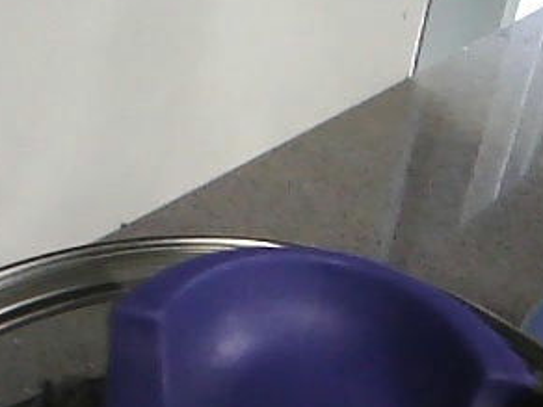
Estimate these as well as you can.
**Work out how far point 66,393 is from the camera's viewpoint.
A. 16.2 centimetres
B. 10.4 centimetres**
B.

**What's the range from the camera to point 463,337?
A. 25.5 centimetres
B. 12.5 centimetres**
B.

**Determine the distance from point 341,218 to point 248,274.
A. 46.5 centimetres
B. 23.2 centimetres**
A.

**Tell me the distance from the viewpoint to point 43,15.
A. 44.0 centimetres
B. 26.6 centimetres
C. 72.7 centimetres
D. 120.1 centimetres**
A.

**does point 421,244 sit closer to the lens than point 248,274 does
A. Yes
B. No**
B.

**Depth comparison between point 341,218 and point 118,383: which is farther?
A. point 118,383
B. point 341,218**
B.

